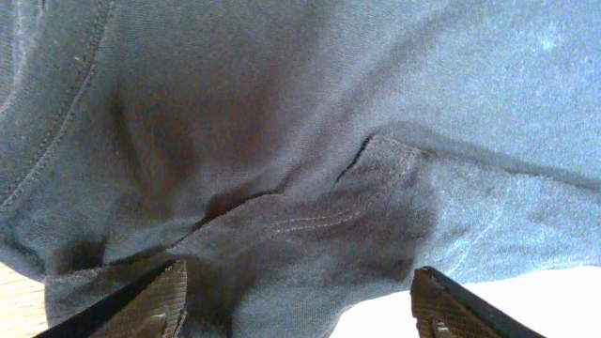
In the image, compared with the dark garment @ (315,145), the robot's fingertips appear lower.
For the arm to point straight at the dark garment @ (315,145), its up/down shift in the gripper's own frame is 1.1 in up.
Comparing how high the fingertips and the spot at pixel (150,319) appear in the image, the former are higher.
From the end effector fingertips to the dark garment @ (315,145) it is 1.9 in.
